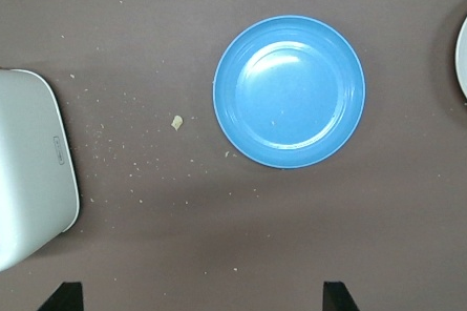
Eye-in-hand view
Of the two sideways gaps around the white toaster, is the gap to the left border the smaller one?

yes

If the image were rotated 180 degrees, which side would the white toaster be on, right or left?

right

